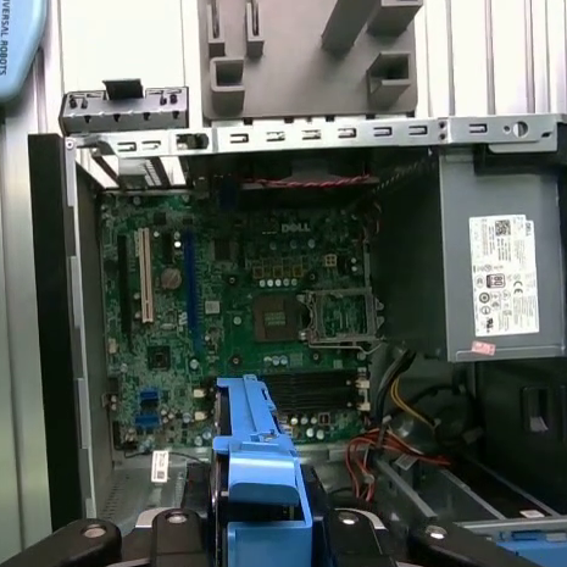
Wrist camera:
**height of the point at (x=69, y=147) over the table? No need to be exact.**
It's 7 inches up.

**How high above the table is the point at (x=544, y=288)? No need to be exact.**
It's 6 inches up.

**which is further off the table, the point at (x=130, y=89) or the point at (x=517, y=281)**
It's the point at (x=517, y=281).

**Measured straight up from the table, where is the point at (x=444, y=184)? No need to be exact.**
It's 6 inches up.

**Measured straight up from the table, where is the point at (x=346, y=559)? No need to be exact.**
It's 15 inches up.

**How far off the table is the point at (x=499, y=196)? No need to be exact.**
Its height is 6 inches.

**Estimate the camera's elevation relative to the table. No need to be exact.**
It's 19 inches up.

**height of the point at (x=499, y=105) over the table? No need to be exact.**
It's 0 inches up.

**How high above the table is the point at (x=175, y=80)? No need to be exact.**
Its height is 0 inches.

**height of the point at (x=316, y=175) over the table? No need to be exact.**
It's 7 inches up.

